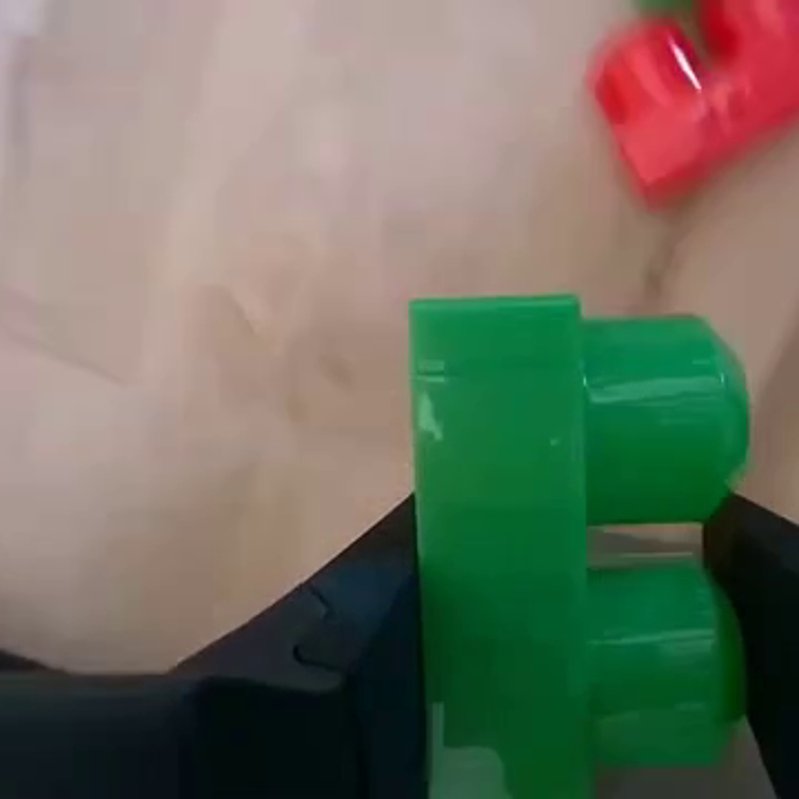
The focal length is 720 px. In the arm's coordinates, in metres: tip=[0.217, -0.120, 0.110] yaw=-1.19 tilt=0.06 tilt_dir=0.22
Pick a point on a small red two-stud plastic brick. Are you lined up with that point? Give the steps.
Small red two-stud plastic brick: pixel (691, 107)
Spot straight below the gripper: (569, 532)
Offset right in the image ≈ 0.040 m
Offset up in the image ≈ 0.072 m
Image right, in the arm's axes = (cos(yaw), sin(yaw)) = (cos(-1.19), sin(-1.19)) = (0.372, -0.928)
Image up, in the arm's axes = (-sin(yaw), cos(yaw)) = (0.928, 0.372)
Move = offset right × image right + offset up × image up = 0.040 × (0.372, -0.928) + 0.072 × (0.928, 0.372) = (0.082, -0.010) m
Goal = tip + move = (0.217, -0.120) + (0.082, -0.010) = (0.299, -0.130) m
Distance to move = √(0.082² + (-0.010)²) = 0.083 m
Lined up (within 0.02 m)? 0.083 ≥ 0.02, so no
